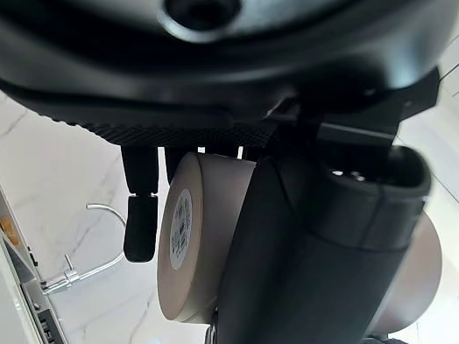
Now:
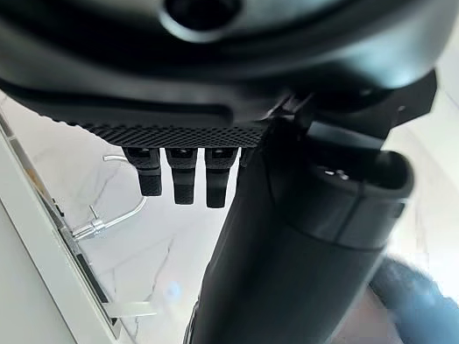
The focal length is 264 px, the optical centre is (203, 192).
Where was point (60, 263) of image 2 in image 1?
[12, 325]
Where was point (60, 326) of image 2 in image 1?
out of view
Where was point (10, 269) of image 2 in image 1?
out of view
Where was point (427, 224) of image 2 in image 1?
hidden
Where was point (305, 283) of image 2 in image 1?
on the gripper
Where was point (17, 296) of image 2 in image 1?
out of view
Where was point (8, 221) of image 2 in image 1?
out of view
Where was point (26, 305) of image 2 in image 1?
out of view
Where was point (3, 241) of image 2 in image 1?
out of view
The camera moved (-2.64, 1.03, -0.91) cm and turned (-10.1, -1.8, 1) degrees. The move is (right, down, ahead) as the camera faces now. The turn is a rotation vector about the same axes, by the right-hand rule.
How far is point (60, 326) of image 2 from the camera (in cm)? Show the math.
Same point in image 1: out of view, so can't triangulate
Depth: about 39.6 cm
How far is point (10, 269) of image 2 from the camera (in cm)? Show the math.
Same point in image 1: out of view, so can't triangulate
Depth: about 40.5 cm
